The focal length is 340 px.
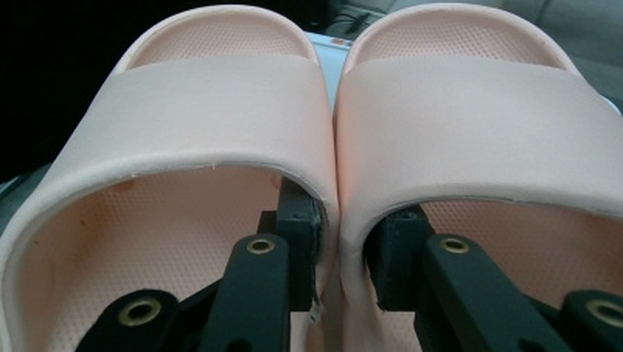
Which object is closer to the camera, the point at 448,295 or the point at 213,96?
the point at 448,295

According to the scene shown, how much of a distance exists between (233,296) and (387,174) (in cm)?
4.6

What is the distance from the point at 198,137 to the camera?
3.23 inches

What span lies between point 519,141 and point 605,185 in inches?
0.72

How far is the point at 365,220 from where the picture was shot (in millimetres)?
82

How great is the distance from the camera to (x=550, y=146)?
3.05 inches

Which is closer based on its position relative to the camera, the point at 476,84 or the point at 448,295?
the point at 448,295

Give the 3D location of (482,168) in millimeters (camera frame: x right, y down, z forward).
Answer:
(38, -2, 74)

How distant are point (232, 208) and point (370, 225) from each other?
0.104 metres

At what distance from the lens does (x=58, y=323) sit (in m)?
0.104

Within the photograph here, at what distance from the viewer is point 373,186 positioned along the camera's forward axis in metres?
0.083

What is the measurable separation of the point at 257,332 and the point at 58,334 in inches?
3.72

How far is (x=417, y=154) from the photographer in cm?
8.1

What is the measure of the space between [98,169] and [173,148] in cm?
1.8

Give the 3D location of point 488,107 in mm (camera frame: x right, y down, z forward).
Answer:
(45, -17, 86)

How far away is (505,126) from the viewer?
8.2 centimetres

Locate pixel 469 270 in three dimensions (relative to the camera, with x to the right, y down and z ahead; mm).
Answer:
(28, 17, 61)

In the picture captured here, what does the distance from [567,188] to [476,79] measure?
39 millimetres

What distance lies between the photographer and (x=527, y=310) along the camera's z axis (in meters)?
0.050

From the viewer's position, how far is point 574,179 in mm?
71
